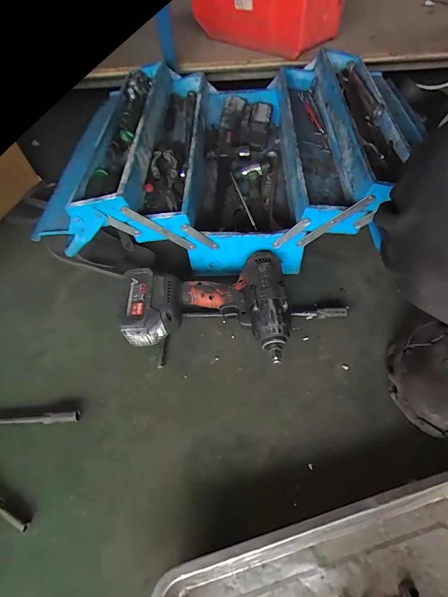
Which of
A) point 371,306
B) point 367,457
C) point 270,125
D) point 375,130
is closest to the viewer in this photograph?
point 367,457

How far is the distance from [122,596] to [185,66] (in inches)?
39.68

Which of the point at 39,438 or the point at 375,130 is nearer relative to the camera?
the point at 39,438

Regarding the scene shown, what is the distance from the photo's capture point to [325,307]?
0.581 meters

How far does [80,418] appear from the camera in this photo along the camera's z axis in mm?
498

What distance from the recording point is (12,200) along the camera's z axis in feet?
2.965

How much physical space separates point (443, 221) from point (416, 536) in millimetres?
397

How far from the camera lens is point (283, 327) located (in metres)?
0.497

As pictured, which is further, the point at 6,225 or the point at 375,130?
the point at 6,225

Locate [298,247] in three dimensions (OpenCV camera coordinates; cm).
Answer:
(12.6, -8.7, 57.6)

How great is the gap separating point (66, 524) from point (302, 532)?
285mm

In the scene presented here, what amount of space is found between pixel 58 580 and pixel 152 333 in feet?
1.007

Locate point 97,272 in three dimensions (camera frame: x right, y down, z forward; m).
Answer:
(-0.245, -0.050, 0.658)

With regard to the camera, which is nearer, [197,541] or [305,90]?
[197,541]

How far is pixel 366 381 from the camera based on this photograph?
1.670 feet

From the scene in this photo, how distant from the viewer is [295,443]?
1.524 ft

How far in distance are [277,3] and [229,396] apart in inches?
33.05

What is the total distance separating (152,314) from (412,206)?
0.388 metres

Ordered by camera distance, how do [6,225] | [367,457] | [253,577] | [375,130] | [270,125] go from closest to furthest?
[253,577], [367,457], [375,130], [6,225], [270,125]

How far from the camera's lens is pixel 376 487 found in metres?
0.431

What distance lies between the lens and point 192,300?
54.8 centimetres

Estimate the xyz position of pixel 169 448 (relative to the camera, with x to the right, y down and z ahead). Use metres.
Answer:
(-0.075, 0.205, 0.467)

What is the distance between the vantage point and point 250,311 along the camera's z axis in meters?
0.517
